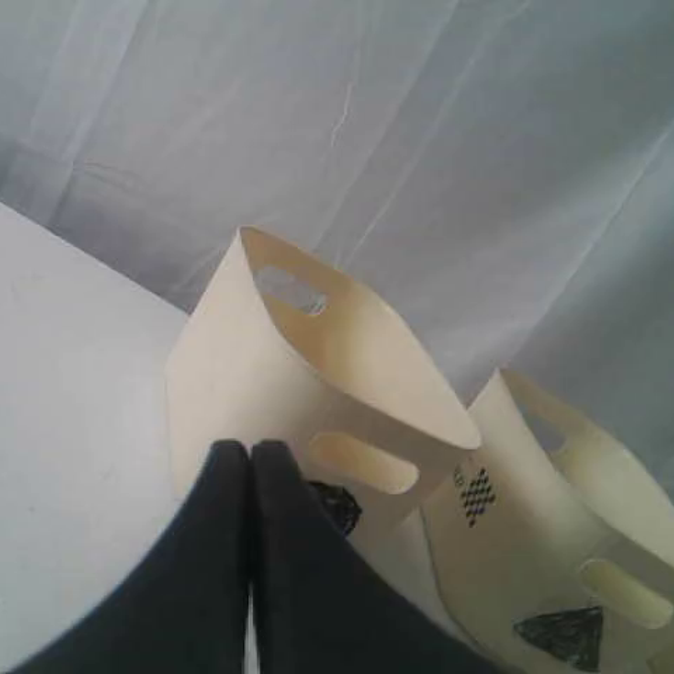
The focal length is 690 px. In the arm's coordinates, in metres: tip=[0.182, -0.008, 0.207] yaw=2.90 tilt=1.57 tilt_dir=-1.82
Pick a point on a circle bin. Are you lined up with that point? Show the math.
Circle bin: pixel (312, 395)
Going straight down, the gripper lands: below the image
Error right in the image ~ 0.100 m
Error up in the image ~ 0.251 m
Image right, in the arm's axes = (cos(yaw), sin(yaw)) = (cos(2.90), sin(2.90)) = (-0.971, 0.239)
Image up, in the arm's axes = (-sin(yaw), cos(yaw)) = (-0.239, -0.971)
Move = error right * image right + error up * image up = 0.100 * (-0.971, 0.239) + 0.251 * (-0.239, -0.971) = (-0.157, -0.220) m
Goal = tip + move = (0.182, -0.008) + (-0.157, -0.220) = (0.025, -0.228) m
Distance to move = sqrt((-0.157)**2 + (-0.220)**2) = 0.270 m
Lined up (within 0.02 m)? 0.270 >= 0.02, so no
